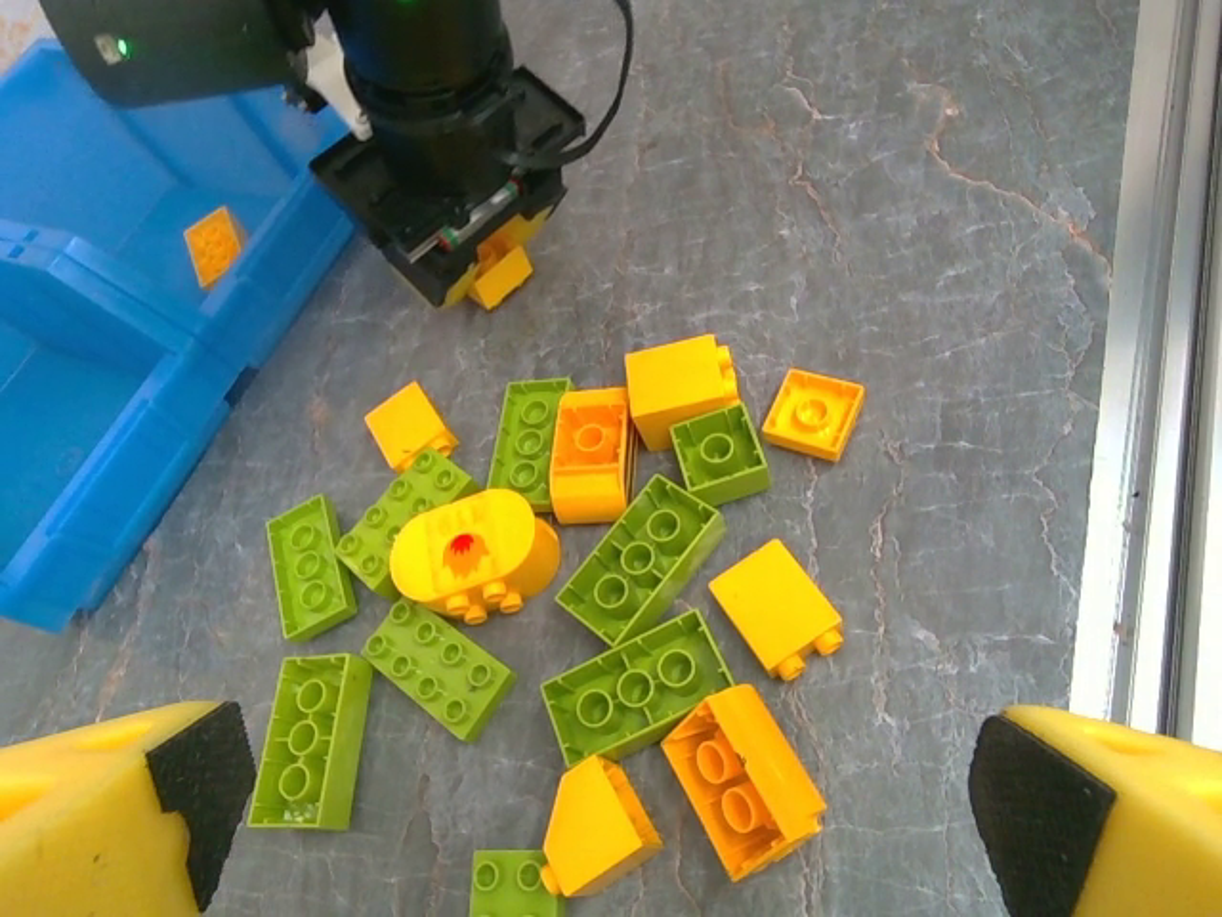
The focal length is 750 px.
Input: Judging by the image, how wide do you think the long green brick at (669, 530) is, in centimetres?
Output: 3.6 centimeters.
Input: From the image, estimate how long the long green brick at (669, 530) really is. [centimetres]
Output: 6.3 centimeters.
